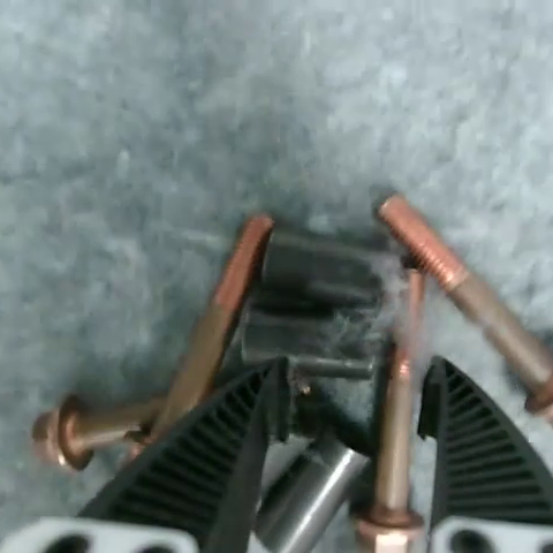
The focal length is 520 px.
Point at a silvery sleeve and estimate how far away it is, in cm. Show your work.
Location: (308, 497)
Edges: (280, 478), (333, 517)
Size in pixels = sqrt((333 - 280)**2 + (517 - 478)**2) = 66 px
Actual size ~ 1.6 cm
Distance = focal length * actual size / size in pixels = 520 * 1.6 / 66 = 12.6 cm
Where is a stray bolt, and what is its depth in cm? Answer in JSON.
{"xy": [484, 312], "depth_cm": 13.4}
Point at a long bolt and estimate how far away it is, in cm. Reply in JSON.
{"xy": [211, 328], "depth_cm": 13.8}
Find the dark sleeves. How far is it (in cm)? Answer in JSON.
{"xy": [315, 271], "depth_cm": 13.0}
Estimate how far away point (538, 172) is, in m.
0.141
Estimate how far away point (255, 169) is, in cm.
14.5
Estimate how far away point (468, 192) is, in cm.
14.2
